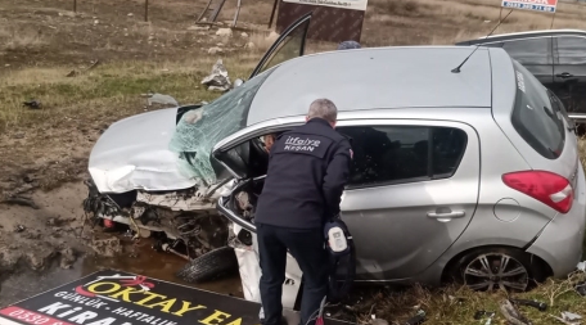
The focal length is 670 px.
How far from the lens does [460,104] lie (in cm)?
448

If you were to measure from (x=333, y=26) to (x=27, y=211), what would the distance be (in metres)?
13.0

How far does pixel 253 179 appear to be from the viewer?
4.81 metres

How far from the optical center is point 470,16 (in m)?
37.7

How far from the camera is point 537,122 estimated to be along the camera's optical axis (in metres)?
4.68

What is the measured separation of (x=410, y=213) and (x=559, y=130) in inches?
54.1

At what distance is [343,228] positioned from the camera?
389cm

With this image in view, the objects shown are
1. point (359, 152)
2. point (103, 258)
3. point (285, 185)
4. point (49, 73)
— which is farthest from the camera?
point (49, 73)

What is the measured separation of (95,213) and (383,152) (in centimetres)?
281

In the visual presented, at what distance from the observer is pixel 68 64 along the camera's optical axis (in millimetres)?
14449

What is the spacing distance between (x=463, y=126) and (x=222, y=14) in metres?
24.0

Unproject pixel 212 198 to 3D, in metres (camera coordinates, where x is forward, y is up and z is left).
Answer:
(5.20, -0.28, 0.63)

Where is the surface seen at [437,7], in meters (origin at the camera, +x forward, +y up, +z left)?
(40.54, 9.34, -8.69)

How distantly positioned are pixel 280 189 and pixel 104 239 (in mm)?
2919

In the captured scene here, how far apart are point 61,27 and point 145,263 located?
14.7 m

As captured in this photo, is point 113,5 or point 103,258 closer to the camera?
point 103,258

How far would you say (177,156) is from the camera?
5473mm

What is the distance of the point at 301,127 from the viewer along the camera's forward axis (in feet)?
13.0

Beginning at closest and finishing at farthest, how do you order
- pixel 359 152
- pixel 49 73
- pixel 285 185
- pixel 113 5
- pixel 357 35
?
1. pixel 285 185
2. pixel 359 152
3. pixel 49 73
4. pixel 357 35
5. pixel 113 5

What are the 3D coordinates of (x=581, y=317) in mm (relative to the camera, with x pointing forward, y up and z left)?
(4353, -1019, -1890)

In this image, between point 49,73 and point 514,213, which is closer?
point 514,213

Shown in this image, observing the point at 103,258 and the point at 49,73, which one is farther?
the point at 49,73

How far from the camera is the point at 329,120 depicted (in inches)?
157
